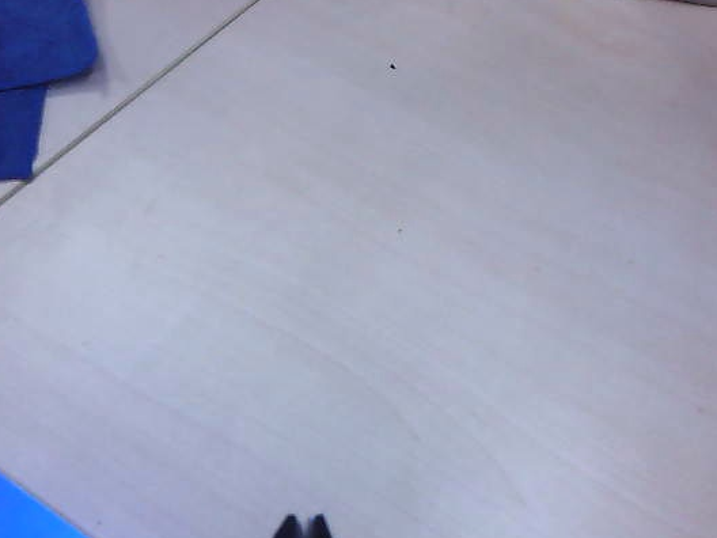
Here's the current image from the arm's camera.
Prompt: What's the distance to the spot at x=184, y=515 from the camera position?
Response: Around 230 millimeters

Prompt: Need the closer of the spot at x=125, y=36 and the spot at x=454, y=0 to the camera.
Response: The spot at x=125, y=36

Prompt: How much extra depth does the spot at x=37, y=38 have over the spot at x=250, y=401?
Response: Around 92 millimeters

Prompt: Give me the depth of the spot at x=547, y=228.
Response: Around 330 millimeters

